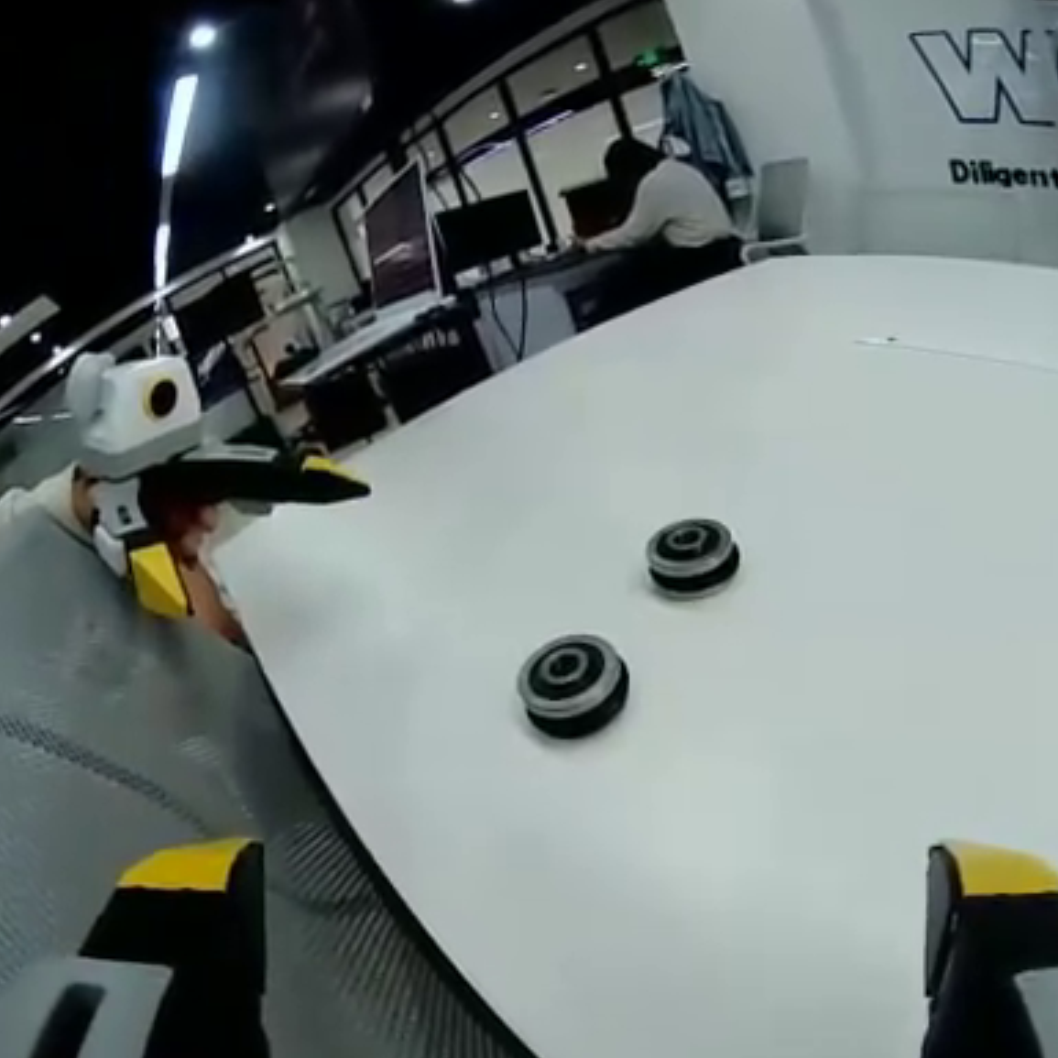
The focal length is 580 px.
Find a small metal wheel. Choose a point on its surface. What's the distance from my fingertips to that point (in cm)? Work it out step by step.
Where the fingertips would meet: pixel (594, 844), depth ≈ 12.5 cm
Small metal wheel: pixel (570, 680), depth ≈ 22.0 cm
Ahead = object depth − fingertip depth = 22.0 − 12.5 = 9.5 cm
Right of the fingertips ≈ -0.7 cm
Down from the fingertips ≈ -2.3 cm
Total distance = √(ahead² + right² + down²) = √(9.5² + (-0.7)² + (-2.3)²) = 9.8 cm
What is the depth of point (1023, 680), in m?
0.167
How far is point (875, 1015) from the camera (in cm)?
10.5
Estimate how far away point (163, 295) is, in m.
4.177
